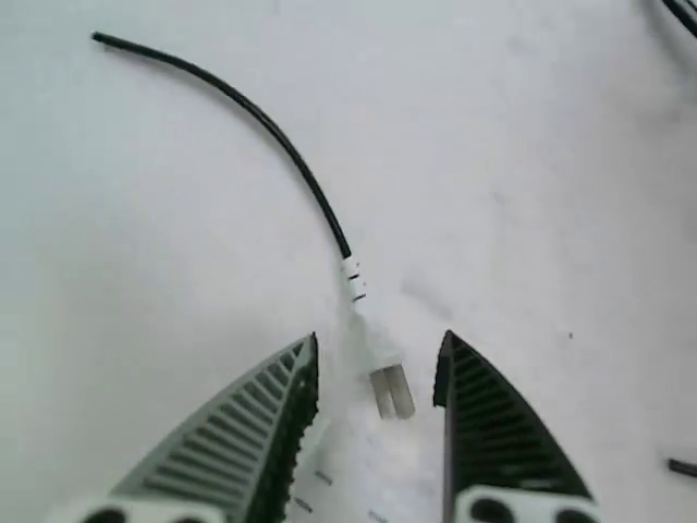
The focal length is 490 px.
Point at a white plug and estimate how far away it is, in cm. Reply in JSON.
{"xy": [378, 353], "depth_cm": 17.2}
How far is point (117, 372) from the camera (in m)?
0.194
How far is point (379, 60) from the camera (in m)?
0.166
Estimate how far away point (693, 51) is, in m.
0.147
